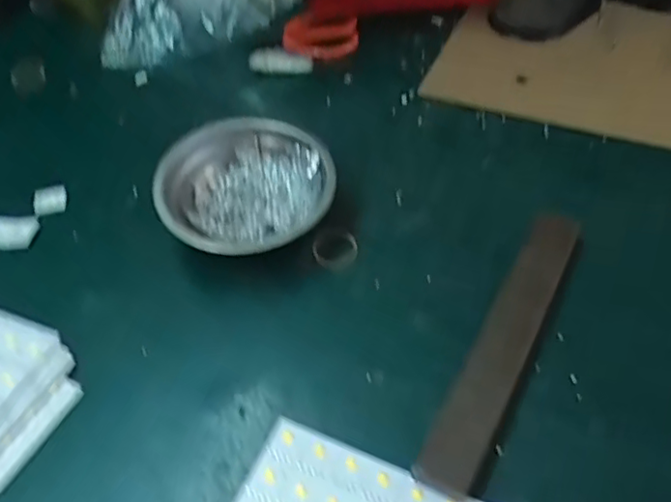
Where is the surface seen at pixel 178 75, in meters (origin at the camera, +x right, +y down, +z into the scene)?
(-0.151, -0.169, 0.609)

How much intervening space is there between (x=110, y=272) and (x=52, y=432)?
0.12m

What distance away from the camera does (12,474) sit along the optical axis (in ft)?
1.19

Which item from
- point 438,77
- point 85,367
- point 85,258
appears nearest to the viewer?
point 85,367

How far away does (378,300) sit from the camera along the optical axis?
0.43 metres

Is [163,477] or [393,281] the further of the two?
[393,281]

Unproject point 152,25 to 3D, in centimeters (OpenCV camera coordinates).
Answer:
(-17.9, -22.1, 61.9)

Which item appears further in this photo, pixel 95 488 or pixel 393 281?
pixel 393 281

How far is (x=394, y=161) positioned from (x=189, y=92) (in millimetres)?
221

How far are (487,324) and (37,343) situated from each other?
11.49 inches

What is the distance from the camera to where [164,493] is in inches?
13.73

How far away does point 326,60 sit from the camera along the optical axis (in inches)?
23.33

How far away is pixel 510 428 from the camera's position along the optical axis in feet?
1.21

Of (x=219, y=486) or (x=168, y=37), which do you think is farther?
(x=168, y=37)

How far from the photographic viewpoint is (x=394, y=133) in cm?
53.4

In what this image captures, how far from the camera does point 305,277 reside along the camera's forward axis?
17.50 inches

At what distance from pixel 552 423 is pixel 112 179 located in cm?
38.4

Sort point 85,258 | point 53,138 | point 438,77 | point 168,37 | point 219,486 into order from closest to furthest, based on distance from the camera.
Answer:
point 219,486
point 85,258
point 53,138
point 168,37
point 438,77

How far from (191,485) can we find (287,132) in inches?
10.20

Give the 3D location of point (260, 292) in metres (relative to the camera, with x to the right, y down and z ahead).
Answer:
(-0.052, 0.029, 0.436)

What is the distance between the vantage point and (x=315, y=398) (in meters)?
0.38

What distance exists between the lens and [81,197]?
0.51 meters

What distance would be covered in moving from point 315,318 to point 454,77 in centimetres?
46.9
